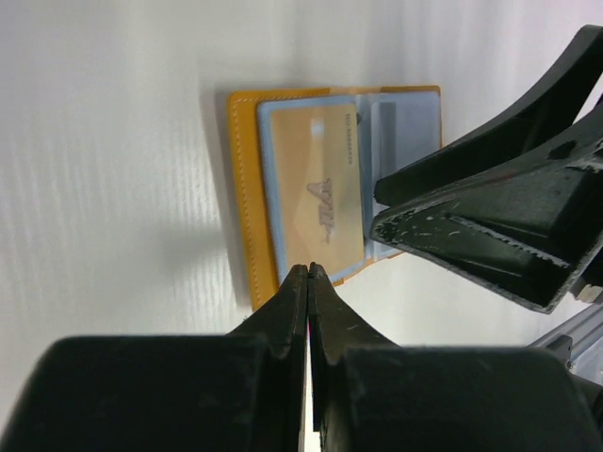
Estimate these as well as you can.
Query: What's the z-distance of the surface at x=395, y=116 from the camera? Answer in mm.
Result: 209
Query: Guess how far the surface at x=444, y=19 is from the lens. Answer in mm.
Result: 237
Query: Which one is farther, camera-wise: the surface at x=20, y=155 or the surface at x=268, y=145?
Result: surface at x=268, y=145
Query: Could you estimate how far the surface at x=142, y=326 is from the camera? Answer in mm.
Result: 154
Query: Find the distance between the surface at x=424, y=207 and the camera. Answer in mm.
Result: 157
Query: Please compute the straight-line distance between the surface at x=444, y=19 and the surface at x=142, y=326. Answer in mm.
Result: 252
